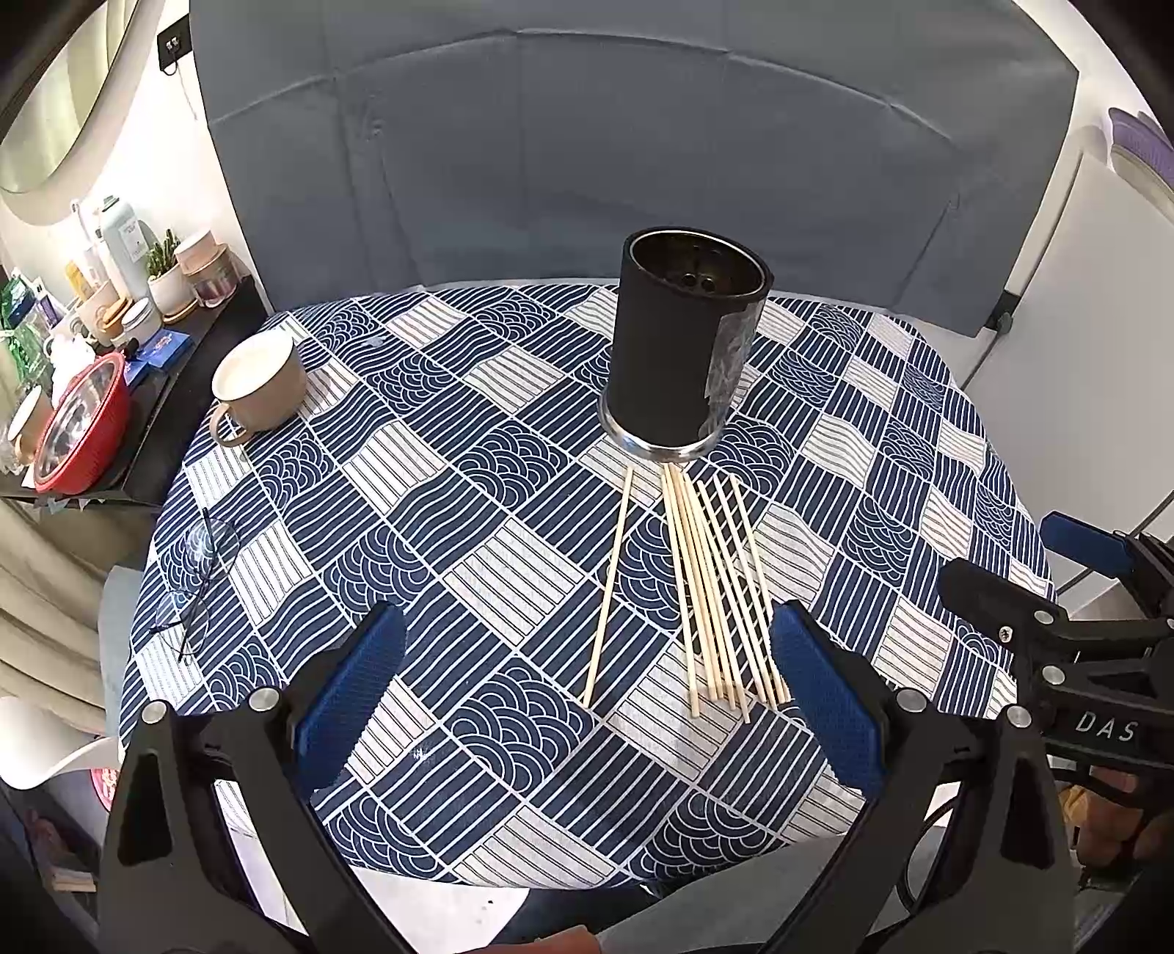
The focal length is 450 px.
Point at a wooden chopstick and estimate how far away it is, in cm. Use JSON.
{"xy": [605, 610], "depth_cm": 30.0}
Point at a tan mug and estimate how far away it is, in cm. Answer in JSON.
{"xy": [258, 382], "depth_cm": 32.7}
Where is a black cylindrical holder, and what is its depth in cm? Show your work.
Position in the image: (679, 392)
Endpoints: (613, 335), (745, 356)
Apparent size = √((745 − 613)² + (356 − 335)²) = 134 px
True size ≈ 9.7 cm
Distance from the camera = focal length × true size ÷ apparent size = 450 × 9.7 ÷ 134 = 32.6 cm
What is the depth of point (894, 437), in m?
0.42
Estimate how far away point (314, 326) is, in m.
0.48
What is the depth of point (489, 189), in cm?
41.8
